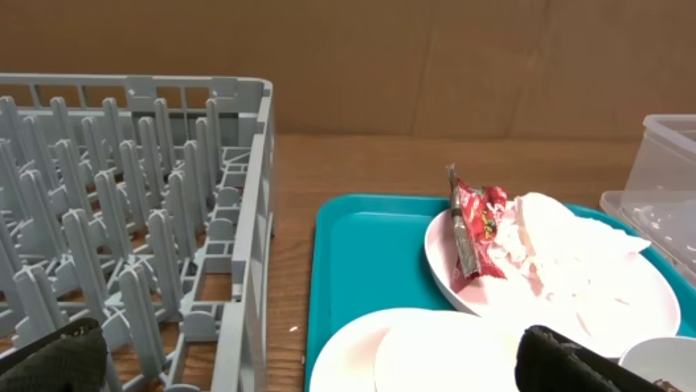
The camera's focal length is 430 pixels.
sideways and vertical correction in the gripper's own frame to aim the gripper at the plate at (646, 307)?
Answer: Right by 9.9 inches and down by 5.9 inches
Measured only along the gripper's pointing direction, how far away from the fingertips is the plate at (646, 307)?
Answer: 7.1 inches
